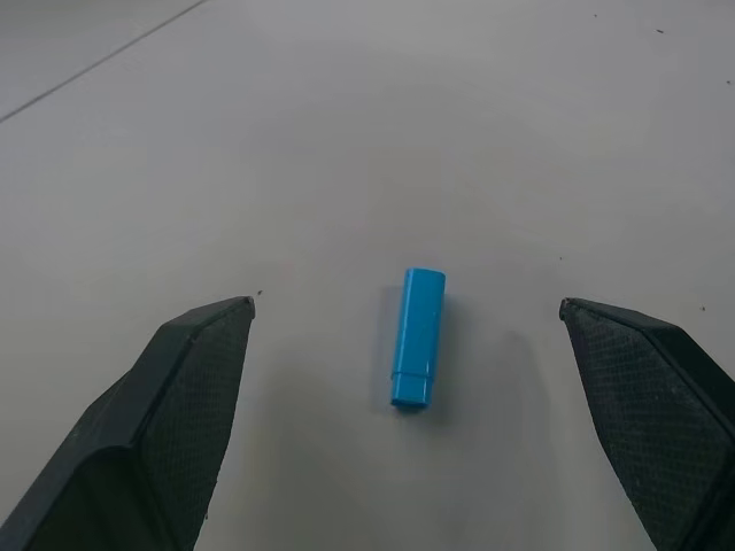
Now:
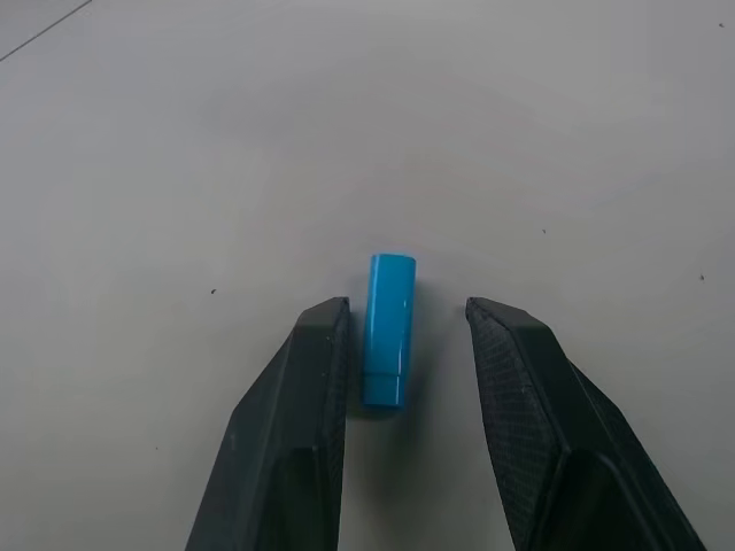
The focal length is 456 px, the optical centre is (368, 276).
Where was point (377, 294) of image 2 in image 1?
[415, 304]
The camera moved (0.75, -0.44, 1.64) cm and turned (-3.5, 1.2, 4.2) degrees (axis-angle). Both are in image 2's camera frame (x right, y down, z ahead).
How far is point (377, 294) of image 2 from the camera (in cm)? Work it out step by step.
Same point in image 1: (415, 304)
Lens distortion: small
With the camera's turn undone = (415, 304) rotated by (3.5, -1.2, -4.2) degrees = (406, 273)
Shift in x = 406 - 377 = 29 px
Pixels from centre = 406 - 368 = 38 px
Depth = (focal length * move right - pixels from centre * move ahead) / shift = (456 * 0.75 - 38 * 1.64) / 29 = (342 - 62.32) / 29 = 279.68 / 29 = 9.6 cm
